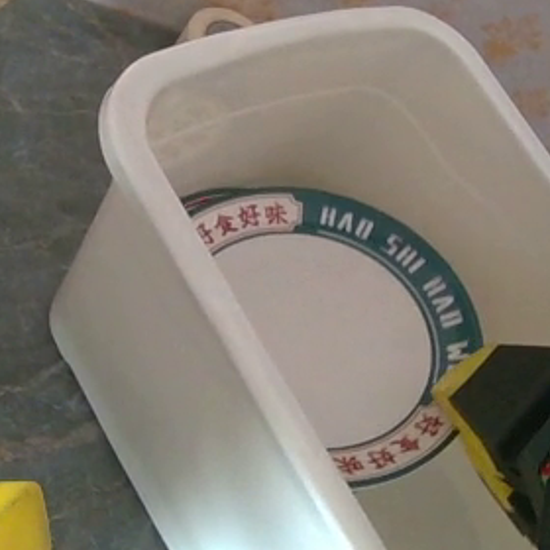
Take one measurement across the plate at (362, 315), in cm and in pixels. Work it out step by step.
Real size: about 16.6 cm
Edge pixels: (287, 187), (443, 448)
Size in the image = sqrt((443 - 287)^2 + (448 - 187)^2) = 304 px
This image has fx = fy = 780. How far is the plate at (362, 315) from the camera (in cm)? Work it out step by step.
Depth = focal length * real size / size in the image = 780 * 16.6 / 304 = 42.6 cm
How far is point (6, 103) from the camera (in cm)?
46.3
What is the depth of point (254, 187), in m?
0.457
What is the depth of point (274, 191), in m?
0.439
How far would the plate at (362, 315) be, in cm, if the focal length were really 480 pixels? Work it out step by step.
Depth = focal length * real size / size in the image = 480 * 16.6 / 304 = 26.2 cm
